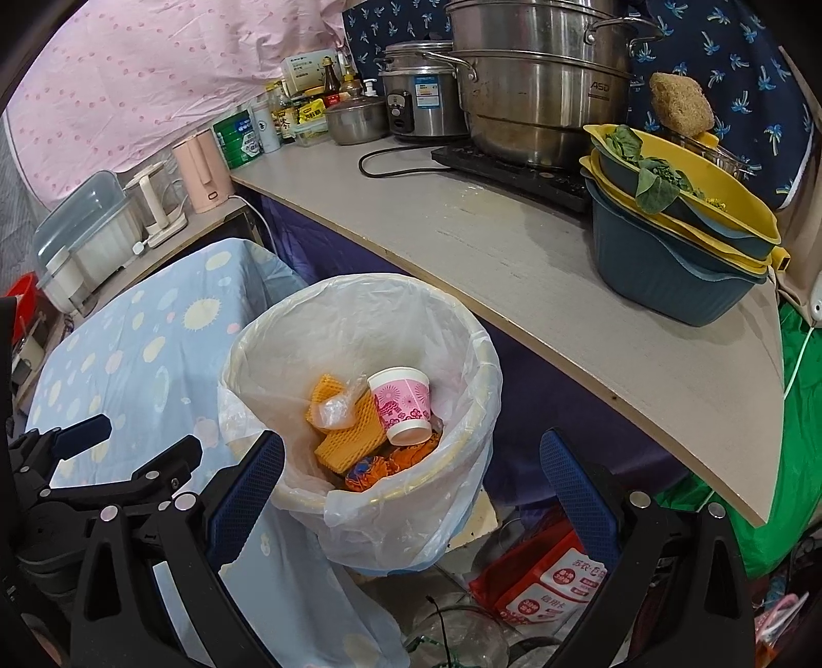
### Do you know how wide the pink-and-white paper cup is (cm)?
It measures about 6.3 centimetres.

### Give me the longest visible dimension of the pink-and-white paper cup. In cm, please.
About 9.6 centimetres.

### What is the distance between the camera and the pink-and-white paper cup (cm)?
Close to 37.3 centimetres.

